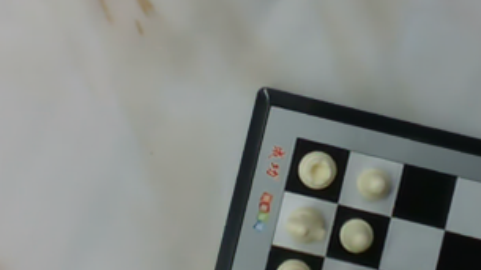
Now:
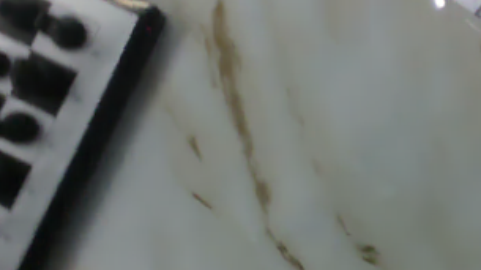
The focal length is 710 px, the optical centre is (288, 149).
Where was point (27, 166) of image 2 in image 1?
out of view
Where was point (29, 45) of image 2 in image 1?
out of view
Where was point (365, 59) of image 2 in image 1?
out of view
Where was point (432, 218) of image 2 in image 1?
out of view
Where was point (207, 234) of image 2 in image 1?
out of view
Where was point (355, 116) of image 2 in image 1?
out of view
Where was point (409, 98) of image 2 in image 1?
out of view
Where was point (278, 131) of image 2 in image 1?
out of view
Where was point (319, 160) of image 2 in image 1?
out of view
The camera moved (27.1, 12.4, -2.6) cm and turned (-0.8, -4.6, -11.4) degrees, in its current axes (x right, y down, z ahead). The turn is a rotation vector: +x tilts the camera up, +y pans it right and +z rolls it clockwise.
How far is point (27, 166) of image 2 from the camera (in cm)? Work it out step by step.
In image 1: out of view, so can't triangulate
Depth by eye ≈ 30.5 cm
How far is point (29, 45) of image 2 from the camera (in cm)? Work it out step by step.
In image 1: out of view, so can't triangulate
Depth by eye ≈ 30.4 cm
